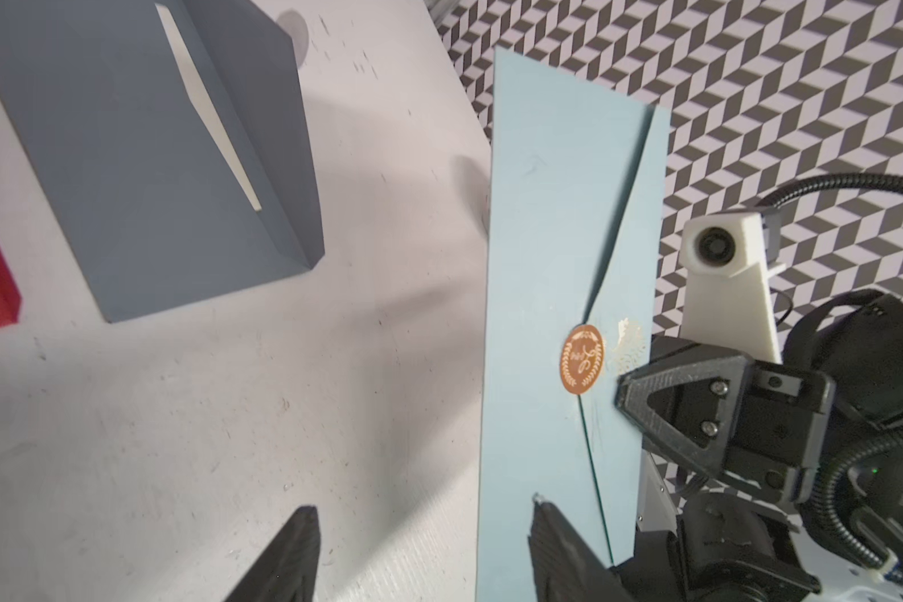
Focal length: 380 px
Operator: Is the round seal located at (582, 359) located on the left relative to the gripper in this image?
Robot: no
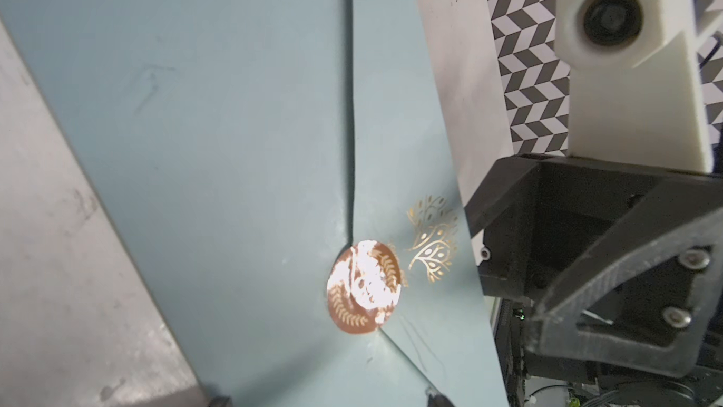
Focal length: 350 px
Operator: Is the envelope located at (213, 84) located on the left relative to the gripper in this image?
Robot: yes
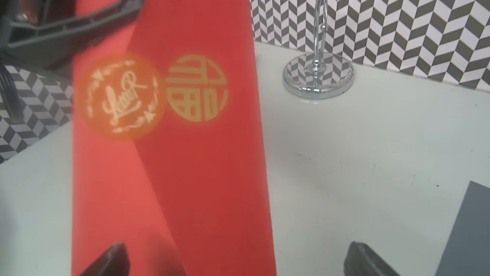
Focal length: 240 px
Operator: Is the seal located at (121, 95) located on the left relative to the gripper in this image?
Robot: yes
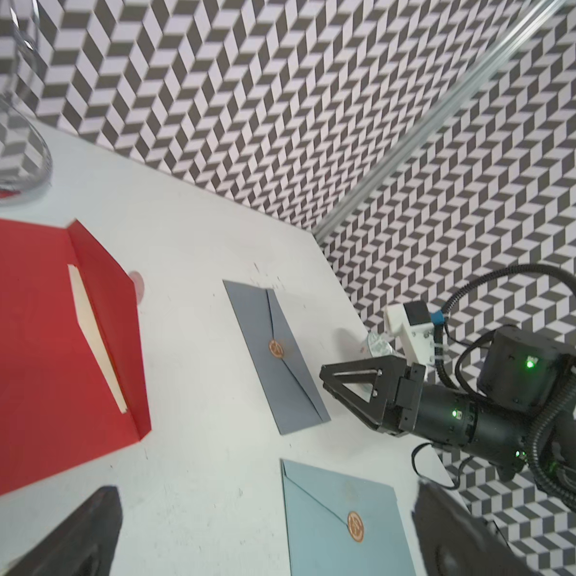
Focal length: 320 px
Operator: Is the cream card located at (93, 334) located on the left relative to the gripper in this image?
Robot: yes
